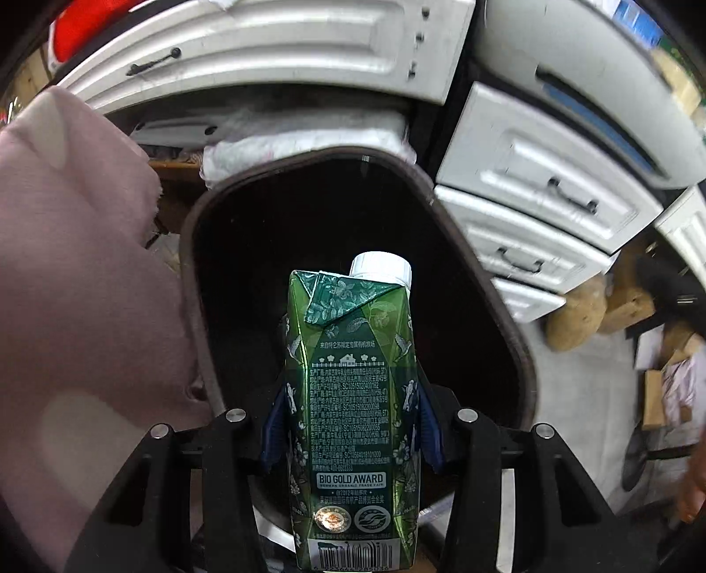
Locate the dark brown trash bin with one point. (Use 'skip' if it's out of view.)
<481, 265>
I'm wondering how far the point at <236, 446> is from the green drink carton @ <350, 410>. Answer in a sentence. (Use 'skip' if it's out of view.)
The segment joining the green drink carton @ <350, 410> and the point at <236, 446> has a length of 3.7 cm.
